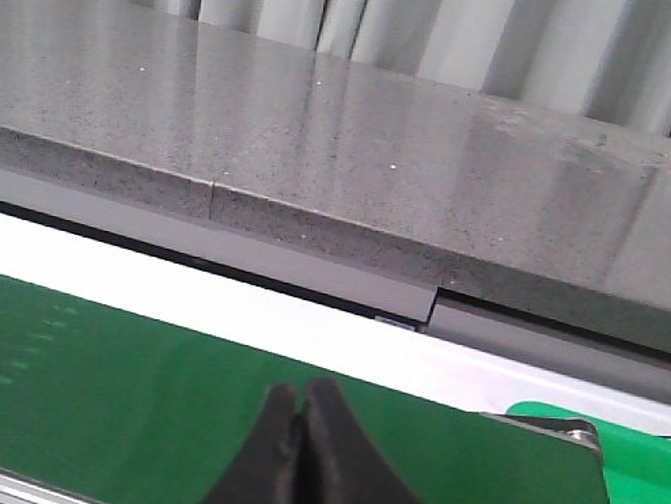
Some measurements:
- Which one is more in the foreground, pixel [654, 121] or pixel [152, 303]?
[a] pixel [654, 121] [b] pixel [152, 303]
- b
- Hey, which is nearer the camera, pixel [533, 435] or pixel [463, 95]?
[a] pixel [463, 95] [b] pixel [533, 435]
- b
- What is the Euclidean distance between pixel [654, 121] and pixel [173, 14]?
[a] 42cm [b] 71cm
- b
- Is pixel [364, 265] nearer to the point the photo was taken from than pixel [173, 14]?
[a] No [b] Yes
- b
